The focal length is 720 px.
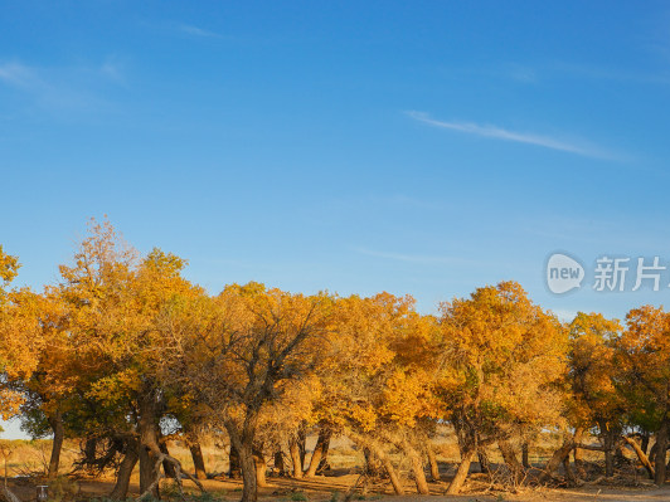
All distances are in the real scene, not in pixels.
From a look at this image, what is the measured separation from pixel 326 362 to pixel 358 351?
3327 millimetres

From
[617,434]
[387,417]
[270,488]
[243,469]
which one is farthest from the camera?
[617,434]

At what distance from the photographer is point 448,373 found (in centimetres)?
3677

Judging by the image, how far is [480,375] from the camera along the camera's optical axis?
36.1 meters

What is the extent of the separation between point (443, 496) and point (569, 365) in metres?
14.2

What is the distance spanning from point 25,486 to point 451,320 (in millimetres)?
24415

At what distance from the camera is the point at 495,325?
1433 inches

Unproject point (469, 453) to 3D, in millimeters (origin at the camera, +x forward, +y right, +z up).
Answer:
(38427, 7198, -10906)

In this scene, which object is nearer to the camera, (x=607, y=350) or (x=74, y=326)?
(x=74, y=326)

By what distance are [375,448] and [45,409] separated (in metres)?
15.6

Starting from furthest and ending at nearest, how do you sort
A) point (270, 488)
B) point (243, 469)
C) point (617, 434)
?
point (617, 434), point (270, 488), point (243, 469)

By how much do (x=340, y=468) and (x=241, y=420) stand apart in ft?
126

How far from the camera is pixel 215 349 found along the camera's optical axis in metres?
30.1

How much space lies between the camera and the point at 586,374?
44964mm

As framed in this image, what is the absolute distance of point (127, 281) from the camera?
112ft

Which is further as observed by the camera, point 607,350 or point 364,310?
point 607,350

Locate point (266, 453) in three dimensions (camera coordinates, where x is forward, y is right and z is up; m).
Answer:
(39.57, -3.81, -11.28)

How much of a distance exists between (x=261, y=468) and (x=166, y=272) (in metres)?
14.1

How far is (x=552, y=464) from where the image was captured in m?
43.3

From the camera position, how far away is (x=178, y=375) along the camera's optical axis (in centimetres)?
3084

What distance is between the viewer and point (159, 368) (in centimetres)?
3012

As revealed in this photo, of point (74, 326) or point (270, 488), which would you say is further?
point (270, 488)

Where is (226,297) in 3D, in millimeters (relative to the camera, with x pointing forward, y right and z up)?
(39805, -6055, -2611)
